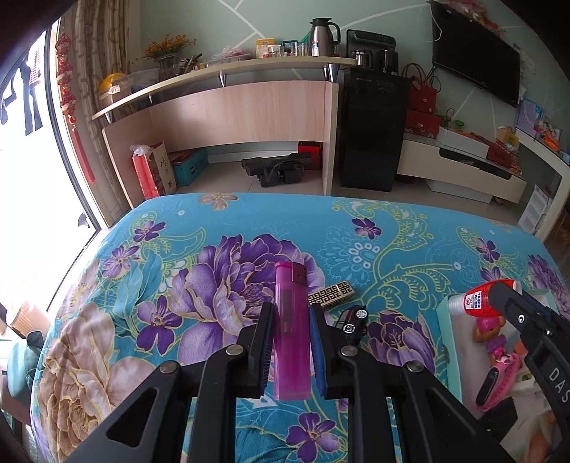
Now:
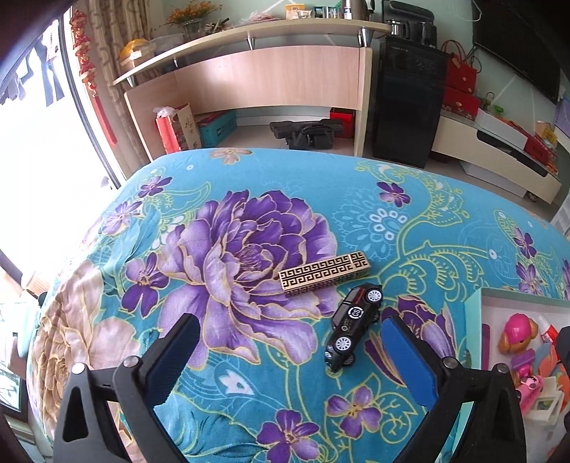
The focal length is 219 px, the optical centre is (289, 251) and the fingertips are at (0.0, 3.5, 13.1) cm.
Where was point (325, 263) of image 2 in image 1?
[318, 294]
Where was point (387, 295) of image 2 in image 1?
[371, 313]
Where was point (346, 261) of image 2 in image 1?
[335, 290]
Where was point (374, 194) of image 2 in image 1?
[350, 230]
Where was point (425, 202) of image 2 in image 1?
[394, 232]
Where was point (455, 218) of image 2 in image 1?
[421, 241]
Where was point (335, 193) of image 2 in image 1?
[318, 233]
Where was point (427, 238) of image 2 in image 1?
[398, 262]
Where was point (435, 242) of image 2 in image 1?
[405, 264]
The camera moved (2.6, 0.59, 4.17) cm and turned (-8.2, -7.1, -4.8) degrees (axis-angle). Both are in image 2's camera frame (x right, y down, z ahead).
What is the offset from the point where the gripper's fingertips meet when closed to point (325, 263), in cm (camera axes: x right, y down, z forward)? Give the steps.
In image 1: (318, 294)
Lens distortion: small
With the camera's turn undone = (318, 294) rotated by (8.2, 7.1, 4.8) degrees = (343, 266)
Shift in x = 343 - 325 = 18 px
Pixels from centre = 343 - 289 = 54 px
Depth = (focal length × move right - pixels from centre × move ahead) / shift = (219 × 2.6 - 54 × 4.17) / 18 = (569.4 - 225.18) / 18 = 344.22 / 18 = 19.1 cm
Right of the camera = (x - centre x) × depth / focal length = (325 - 289) × 19.1 / 219 = 3.1 cm
Down from the camera = (y - centre y) × depth / focal length = (263 - 251) × 19.1 / 219 = 1.0 cm
From the fingertips = (right, down, depth) - fingertips = (3.1, 1.0, 19.1) - (0.0, 3.5, 13.1) = (3.1, -2.5, 6.0) cm
Between the fingers? no
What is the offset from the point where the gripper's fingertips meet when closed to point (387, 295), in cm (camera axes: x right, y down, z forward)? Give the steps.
In image 1: (371, 313)
Lens distortion: small
With the camera's turn undone = (371, 313) rotated by (8.2, 7.1, 4.8) degrees = (396, 290)
Shift in x = 396 - 387 = 9 px, too small to triangulate
Depth by eye ≈ 18.0 cm
Right of the camera ≈ 8.8 cm
Down from the camera ≈ 4.0 cm
From the fingertips = (right, down, depth) - fingertips = (8.8, 4.0, 18.0) - (0.0, 3.5, 13.1) = (8.8, 0.5, 4.9) cm
Between the fingers? no
